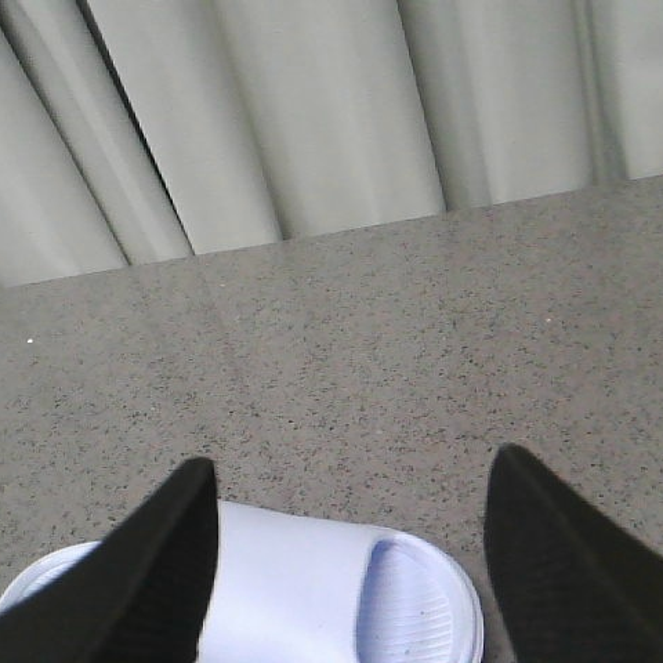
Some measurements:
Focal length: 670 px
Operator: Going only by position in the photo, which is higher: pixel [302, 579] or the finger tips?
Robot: The finger tips.
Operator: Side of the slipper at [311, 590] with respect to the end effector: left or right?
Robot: Left.
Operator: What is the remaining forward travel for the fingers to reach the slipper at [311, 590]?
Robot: Approximately 13 centimeters.
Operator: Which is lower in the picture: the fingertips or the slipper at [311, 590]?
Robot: The slipper at [311, 590].
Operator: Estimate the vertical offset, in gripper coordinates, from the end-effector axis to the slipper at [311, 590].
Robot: 14 centimeters down.
